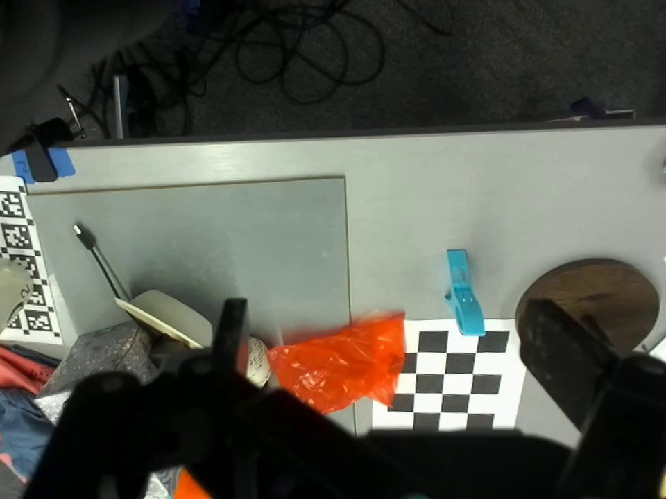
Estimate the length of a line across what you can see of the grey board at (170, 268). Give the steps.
Real size ≈ 42.0 cm
Endpoints: (55, 275), (346, 259)
Size in the image = √((346 − 55)² + (275 − 259)²) = 291 px
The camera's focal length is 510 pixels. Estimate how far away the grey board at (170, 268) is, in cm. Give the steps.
Depth = focal length × real size / size in the image = 510 × 42.0 / 291 = 73.6 cm
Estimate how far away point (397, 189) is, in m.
0.62
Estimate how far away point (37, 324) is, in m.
0.79
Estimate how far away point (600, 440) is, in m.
0.09
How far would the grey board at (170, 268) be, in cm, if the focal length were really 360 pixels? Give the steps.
Depth = focal length × real size / size in the image = 360 × 42.0 / 291 = 52.0 cm
